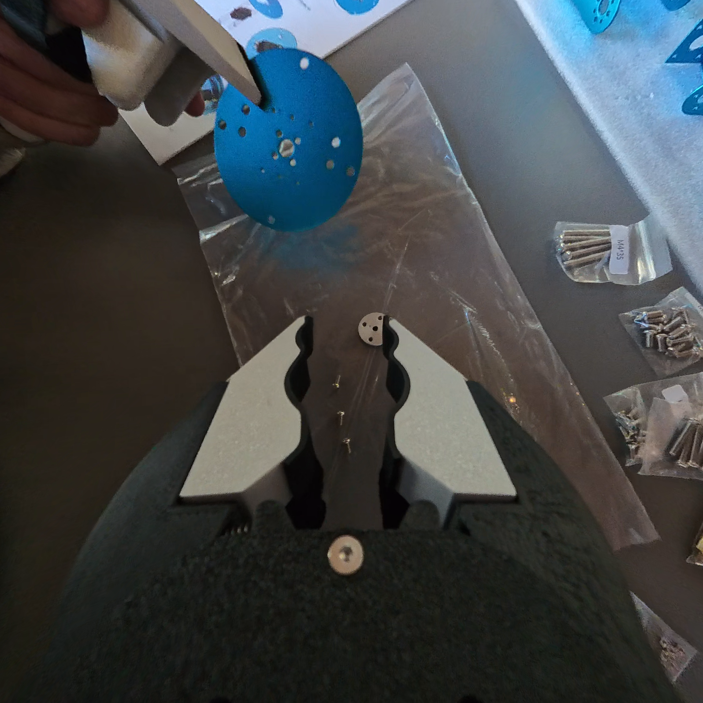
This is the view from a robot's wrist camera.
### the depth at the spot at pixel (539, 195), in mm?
I'd say 190 millimetres.

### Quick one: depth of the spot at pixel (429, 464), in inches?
It's about 2.7 inches away.

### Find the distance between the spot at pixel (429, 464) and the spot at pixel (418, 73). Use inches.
About 10.7 inches.

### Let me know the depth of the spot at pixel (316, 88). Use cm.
Maybe 14.2 centimetres.

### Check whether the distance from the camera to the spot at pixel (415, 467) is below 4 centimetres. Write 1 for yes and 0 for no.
0

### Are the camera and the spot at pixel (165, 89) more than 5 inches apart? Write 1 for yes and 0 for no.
1

